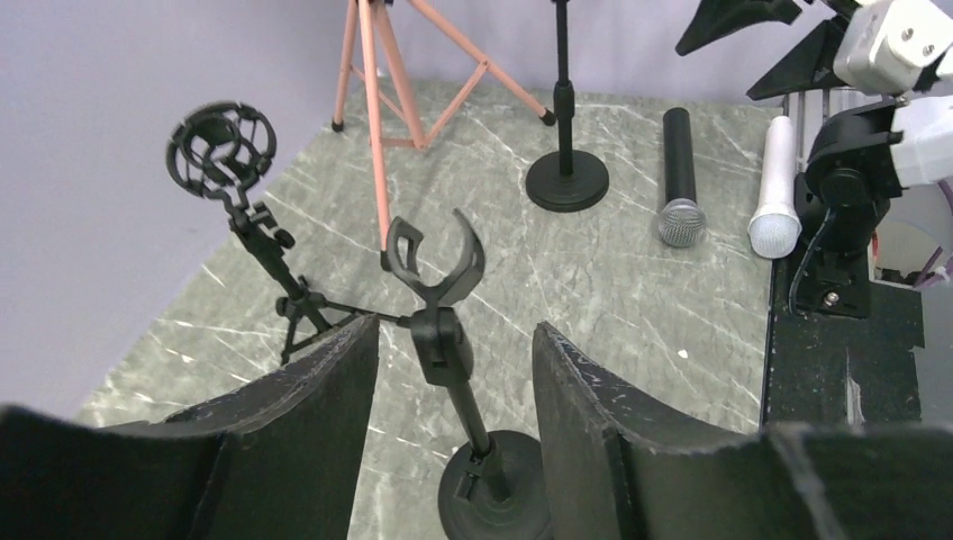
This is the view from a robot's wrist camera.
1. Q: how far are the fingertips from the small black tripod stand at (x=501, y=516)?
12.7 in
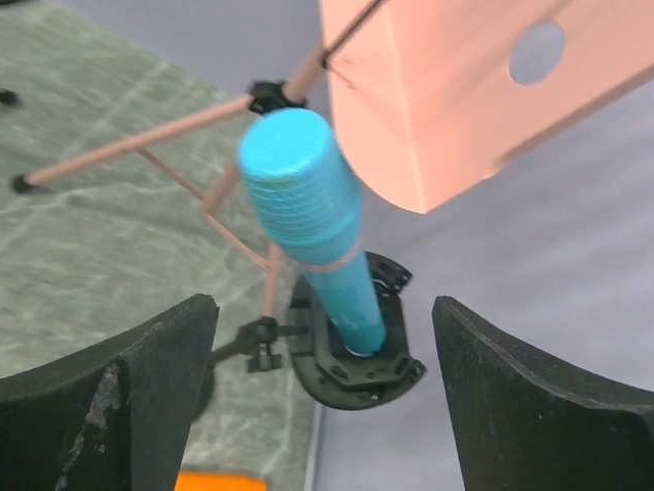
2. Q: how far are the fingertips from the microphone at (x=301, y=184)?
1.7 in
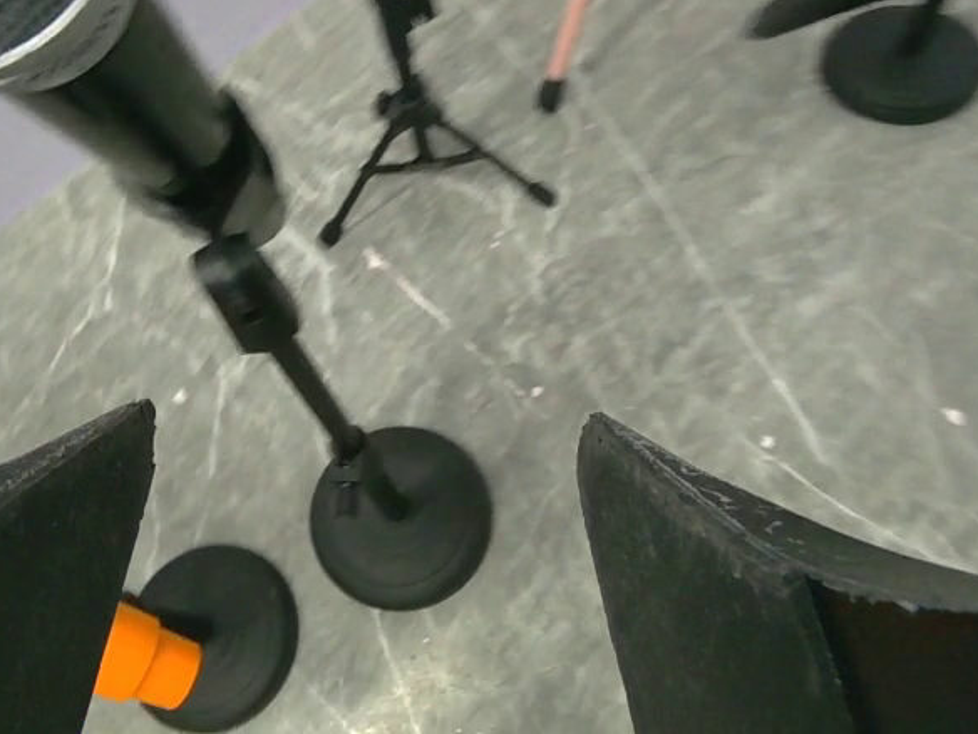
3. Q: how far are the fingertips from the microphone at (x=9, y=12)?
3.7 in
